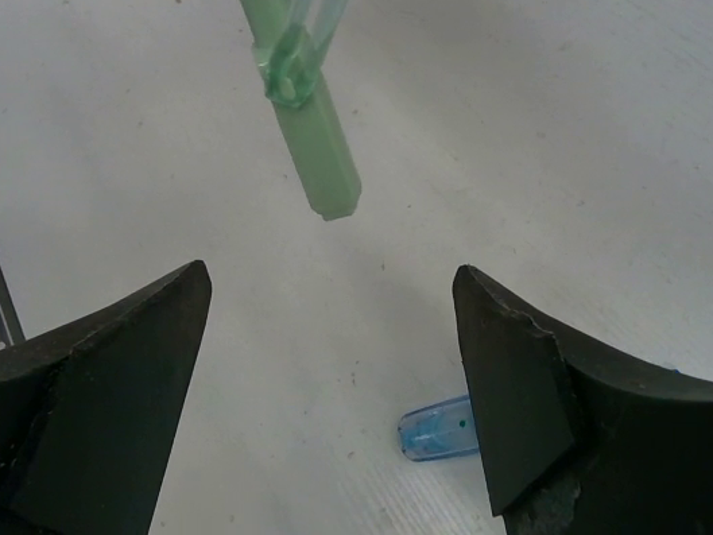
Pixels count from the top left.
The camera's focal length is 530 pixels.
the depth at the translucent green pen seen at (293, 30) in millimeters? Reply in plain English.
113 millimetres from the camera.
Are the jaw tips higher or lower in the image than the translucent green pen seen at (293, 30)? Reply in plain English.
The jaw tips are lower in the image.
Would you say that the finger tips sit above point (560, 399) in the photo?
Yes.
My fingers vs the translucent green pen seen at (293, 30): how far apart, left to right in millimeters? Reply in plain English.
Roughly 7 millimetres left.
